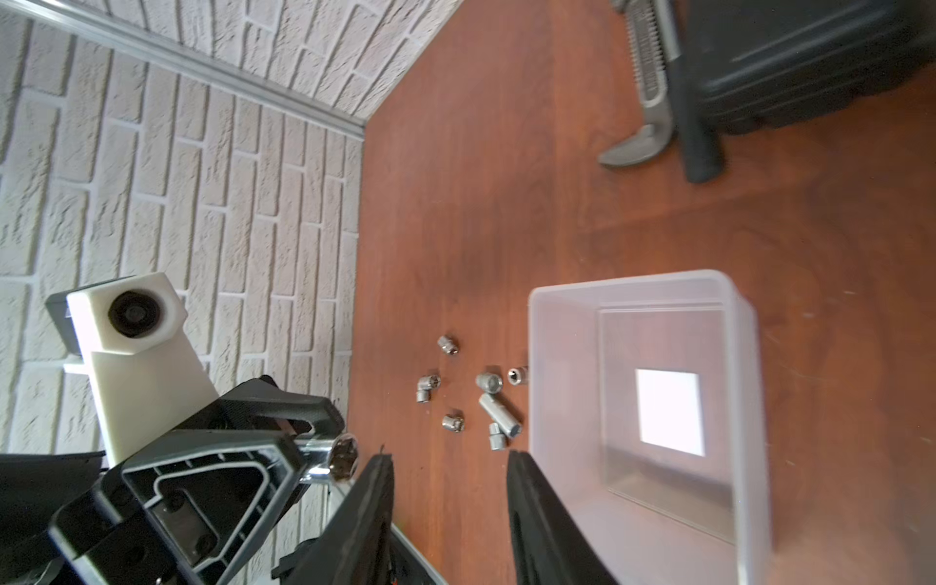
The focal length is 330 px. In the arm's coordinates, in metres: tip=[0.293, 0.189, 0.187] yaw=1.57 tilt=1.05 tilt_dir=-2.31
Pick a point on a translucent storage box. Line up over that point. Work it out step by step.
Translucent storage box: at (648, 403)
Going straight down, the gripper lands at: (685, 407)
Offset right in the image ≈ -0.021 m
Offset up in the image ≈ 0.000 m
Image right, in the arm's axes = (cos(yaw), sin(yaw)) = (cos(1.57), sin(1.57)) = (0.001, 1.000)
Image up, in the arm's axes = (-sin(yaw), cos(yaw)) = (-1.000, 0.001)
Move = offset right · image right + offset up · image up = -0.021 · (0.001, 1.000) + 0.000 · (-1.000, 0.001) = (0.000, -0.021) m
New position = tip + move = (0.293, 0.189) + (0.000, -0.021) = (0.293, 0.168) m
Distance to move = √(0.000² + (-0.021)²) = 0.021 m
Already lined up (within 0.02 m)? 0.021 ≥ 0.02, so no
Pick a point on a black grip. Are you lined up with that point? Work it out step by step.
Black grip: at (703, 159)
Going straight down, the gripper lands at: (685, 407)
Offset right in the image ≈ 0.025 m
Offset up in the image ≈ 0.140 m
Image right, in the arm's axes = (cos(yaw), sin(yaw)) = (cos(1.57), sin(1.57)) = (0.001, 1.000)
Image up, in the arm's axes = (-sin(yaw), cos(yaw)) = (-1.000, 0.001)
Move = offset right · image right + offset up · image up = 0.025 · (0.001, 1.000) + 0.140 · (-1.000, 0.001) = (-0.140, 0.025) m
New position = tip + move = (0.293, 0.189) + (-0.140, 0.025) = (0.153, 0.214) m
Distance to move = √((-0.140)² + 0.025²) = 0.142 m
Lined up (within 0.02 m)? 0.142 ≥ 0.02, so no
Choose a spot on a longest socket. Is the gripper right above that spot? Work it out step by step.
Longest socket: at (495, 409)
Going straight down, the gripper lands at: (685, 407)
Offset right in the image ≈ -0.163 m
Offset up in the image ≈ -0.024 m
Image right, in the arm's axes = (cos(yaw), sin(yaw)) = (cos(1.57), sin(1.57)) = (0.001, 1.000)
Image up, in the arm's axes = (-sin(yaw), cos(yaw)) = (-1.000, 0.001)
Move = offset right · image right + offset up · image up = -0.163 · (0.001, 1.000) + (-0.024) · (-1.000, 0.001) = (0.024, -0.163) m
New position = tip + move = (0.293, 0.189) + (0.024, -0.163) = (0.317, 0.026) m
Distance to move = √(0.024² + (-0.163)²) = 0.165 m
Lined up (within 0.02 m)? 0.165 ≥ 0.02, so no
